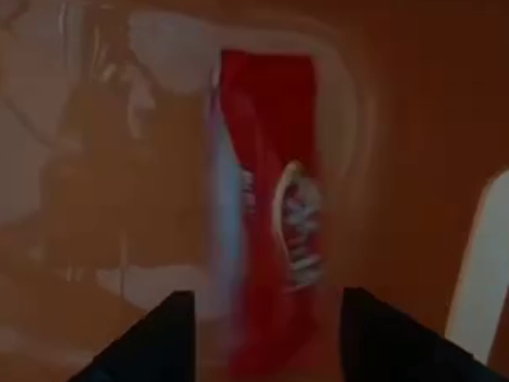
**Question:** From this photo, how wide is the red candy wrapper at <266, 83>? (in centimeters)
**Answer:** 2.9 cm

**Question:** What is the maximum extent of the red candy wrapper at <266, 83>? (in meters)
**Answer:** 0.089 m

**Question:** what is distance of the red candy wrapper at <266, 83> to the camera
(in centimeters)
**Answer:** 14.7 cm

